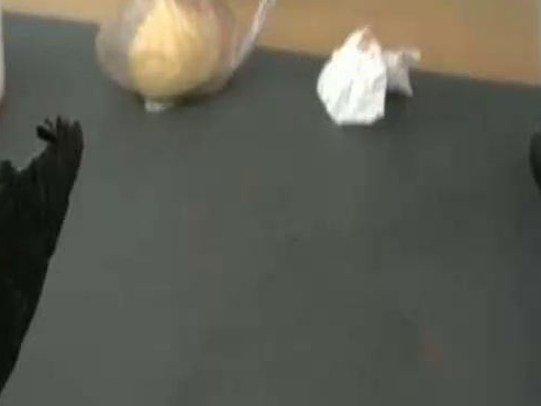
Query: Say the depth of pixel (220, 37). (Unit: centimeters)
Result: Roughly 43.5 centimeters.
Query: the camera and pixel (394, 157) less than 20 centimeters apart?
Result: no
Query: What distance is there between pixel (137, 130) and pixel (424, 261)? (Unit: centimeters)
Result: Close to 22.3 centimeters.
